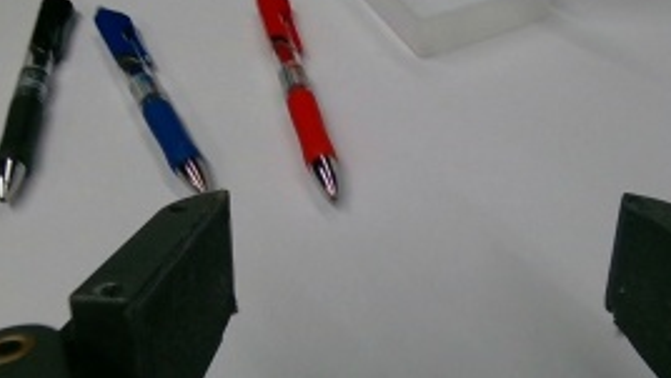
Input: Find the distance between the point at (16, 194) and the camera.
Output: Approx. 20.6 centimetres.
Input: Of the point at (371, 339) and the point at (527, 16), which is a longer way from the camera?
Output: The point at (527, 16).
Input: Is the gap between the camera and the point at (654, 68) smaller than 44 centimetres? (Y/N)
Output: Y.
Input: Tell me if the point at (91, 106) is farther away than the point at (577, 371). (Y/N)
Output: Y.
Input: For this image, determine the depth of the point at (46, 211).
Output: Approx. 19.9 centimetres.
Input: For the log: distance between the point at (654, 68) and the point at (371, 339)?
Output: Approx. 17.1 centimetres.
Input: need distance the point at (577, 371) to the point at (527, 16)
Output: Approx. 17.1 centimetres.
